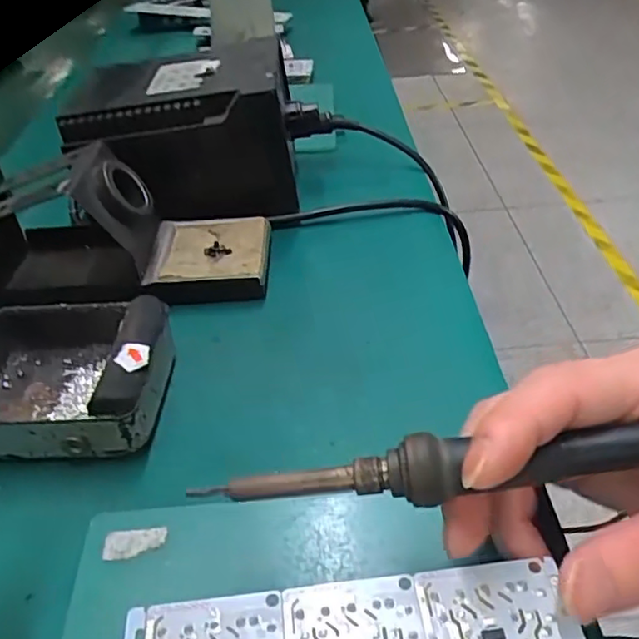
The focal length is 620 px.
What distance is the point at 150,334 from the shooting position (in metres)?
0.29

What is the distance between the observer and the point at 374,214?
0.42 m

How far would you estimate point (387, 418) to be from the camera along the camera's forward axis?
285 millimetres

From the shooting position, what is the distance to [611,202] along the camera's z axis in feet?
5.68

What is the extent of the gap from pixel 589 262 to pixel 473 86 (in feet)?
3.63

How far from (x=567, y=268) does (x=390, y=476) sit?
1.65 m

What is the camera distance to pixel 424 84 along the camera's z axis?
7.906 feet

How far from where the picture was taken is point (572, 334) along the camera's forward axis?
54.88 inches

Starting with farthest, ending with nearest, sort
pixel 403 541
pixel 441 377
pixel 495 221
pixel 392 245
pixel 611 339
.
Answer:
pixel 495 221, pixel 611 339, pixel 392 245, pixel 441 377, pixel 403 541

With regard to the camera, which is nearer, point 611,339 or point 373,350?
point 373,350

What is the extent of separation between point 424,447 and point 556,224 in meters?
1.73

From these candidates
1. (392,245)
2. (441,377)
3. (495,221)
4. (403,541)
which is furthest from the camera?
(495,221)

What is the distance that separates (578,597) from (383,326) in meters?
0.17

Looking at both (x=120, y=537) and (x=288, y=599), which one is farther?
(x=120, y=537)

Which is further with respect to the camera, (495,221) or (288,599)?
(495,221)

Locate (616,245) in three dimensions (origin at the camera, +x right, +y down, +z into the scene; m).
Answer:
(0.777, -0.193, 1.635)

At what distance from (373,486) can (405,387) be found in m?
0.10

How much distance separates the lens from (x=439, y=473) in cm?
19.5

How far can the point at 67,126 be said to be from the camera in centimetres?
37.8

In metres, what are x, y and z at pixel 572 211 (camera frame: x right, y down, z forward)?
(0.719, -0.306, 1.771)

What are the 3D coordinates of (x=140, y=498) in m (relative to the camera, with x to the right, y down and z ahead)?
(-0.074, 0.074, 0.257)

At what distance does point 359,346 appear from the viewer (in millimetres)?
325

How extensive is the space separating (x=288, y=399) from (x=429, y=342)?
7.6 centimetres
